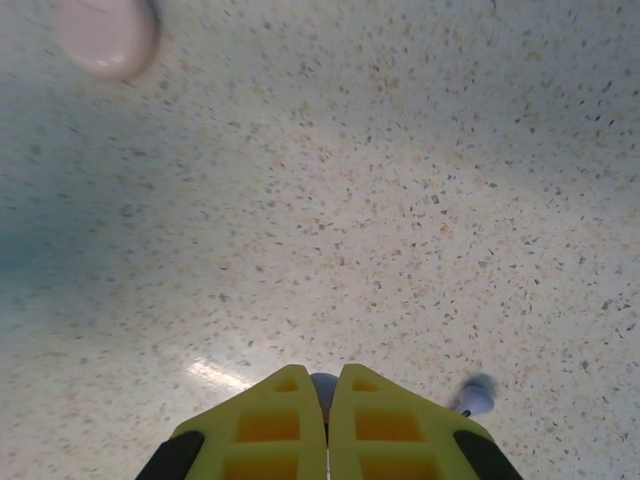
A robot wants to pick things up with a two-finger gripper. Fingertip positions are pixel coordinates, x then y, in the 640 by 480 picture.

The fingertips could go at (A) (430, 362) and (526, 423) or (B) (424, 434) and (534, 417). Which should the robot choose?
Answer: A

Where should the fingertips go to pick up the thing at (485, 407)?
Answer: [[464, 423], [487, 365]]

